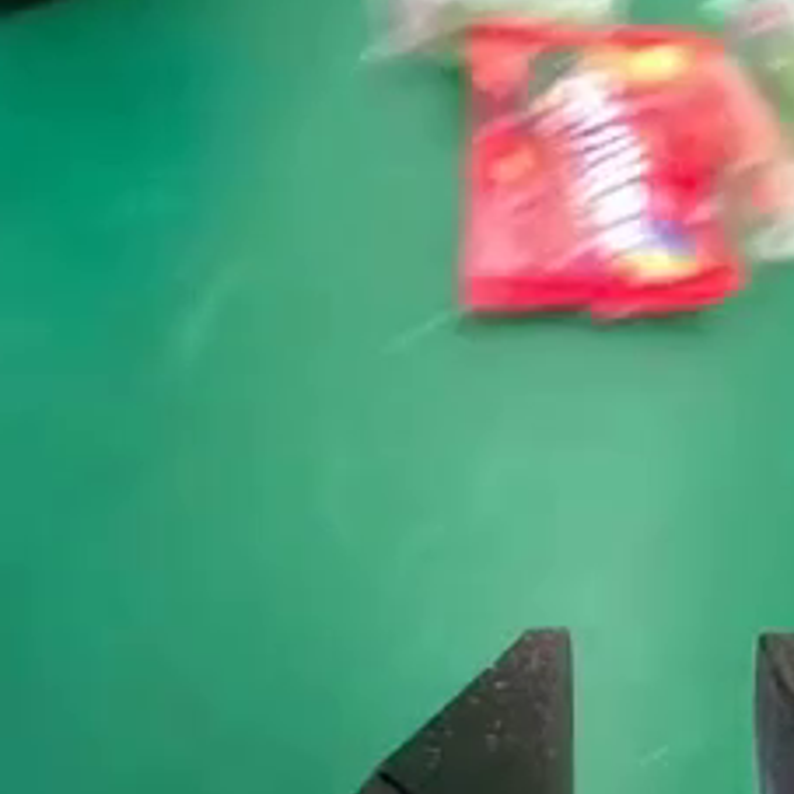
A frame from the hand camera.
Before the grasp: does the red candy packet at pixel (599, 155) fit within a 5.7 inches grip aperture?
Yes

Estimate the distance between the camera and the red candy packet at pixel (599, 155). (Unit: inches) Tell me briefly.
Close to 12.7 inches.

